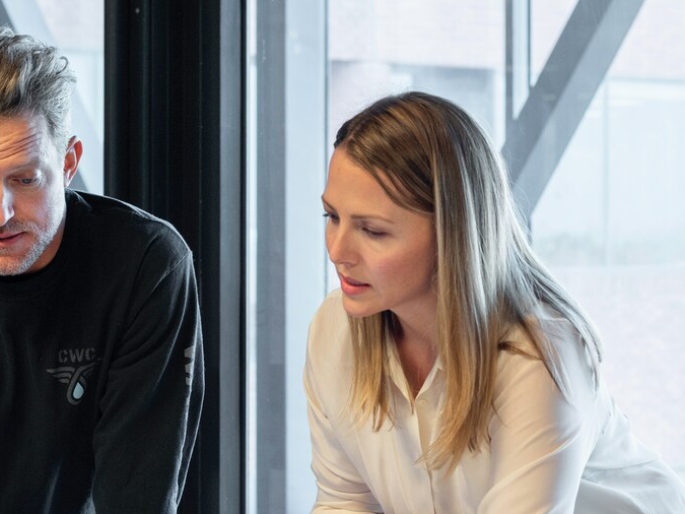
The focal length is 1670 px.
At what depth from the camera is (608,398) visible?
1.92m

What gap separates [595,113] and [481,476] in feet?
3.40

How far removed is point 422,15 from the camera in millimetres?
2937

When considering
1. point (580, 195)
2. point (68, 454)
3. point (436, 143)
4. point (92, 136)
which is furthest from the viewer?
point (92, 136)

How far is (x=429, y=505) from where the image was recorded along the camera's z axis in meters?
1.91

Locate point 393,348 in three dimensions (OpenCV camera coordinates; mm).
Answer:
(57, 103, 1880)

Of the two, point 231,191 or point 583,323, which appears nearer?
point 583,323

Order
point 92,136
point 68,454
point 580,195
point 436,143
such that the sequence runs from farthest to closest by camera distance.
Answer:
point 92,136, point 580,195, point 68,454, point 436,143

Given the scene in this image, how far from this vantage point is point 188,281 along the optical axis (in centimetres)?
216

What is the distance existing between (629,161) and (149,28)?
100 cm

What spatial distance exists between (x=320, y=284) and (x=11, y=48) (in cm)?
116

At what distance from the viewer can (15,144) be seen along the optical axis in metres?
1.97

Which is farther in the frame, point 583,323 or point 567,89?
point 567,89

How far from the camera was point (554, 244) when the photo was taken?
276 cm

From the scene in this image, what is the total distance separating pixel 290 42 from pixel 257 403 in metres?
0.68

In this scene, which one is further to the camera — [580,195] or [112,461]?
[580,195]

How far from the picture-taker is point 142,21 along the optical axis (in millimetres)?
3160

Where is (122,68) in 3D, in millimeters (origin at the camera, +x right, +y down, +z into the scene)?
(-417, -356, 3157)

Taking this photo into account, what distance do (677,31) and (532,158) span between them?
32cm

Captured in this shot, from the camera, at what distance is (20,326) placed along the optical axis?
6.87 ft

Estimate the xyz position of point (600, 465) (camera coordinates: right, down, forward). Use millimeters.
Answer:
(292, 237, 1903)

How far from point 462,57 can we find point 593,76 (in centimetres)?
27

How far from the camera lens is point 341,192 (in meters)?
1.80
